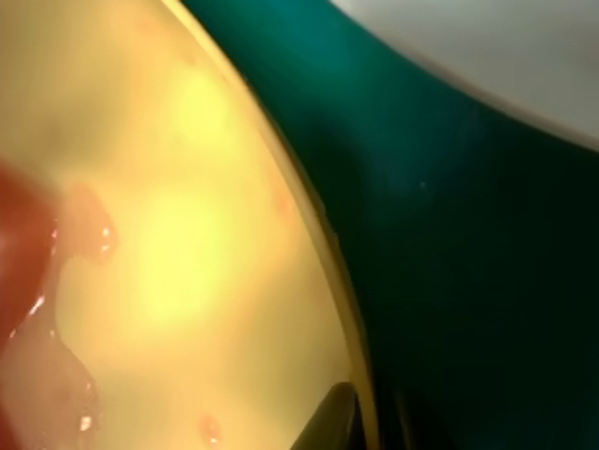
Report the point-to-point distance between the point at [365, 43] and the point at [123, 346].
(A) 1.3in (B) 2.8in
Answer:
B
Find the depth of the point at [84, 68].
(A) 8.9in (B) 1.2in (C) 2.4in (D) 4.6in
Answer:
D
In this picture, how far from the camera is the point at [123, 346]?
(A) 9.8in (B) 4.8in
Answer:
B
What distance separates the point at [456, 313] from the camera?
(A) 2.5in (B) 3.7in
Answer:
B
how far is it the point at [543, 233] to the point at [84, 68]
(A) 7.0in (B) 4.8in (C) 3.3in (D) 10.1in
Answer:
C
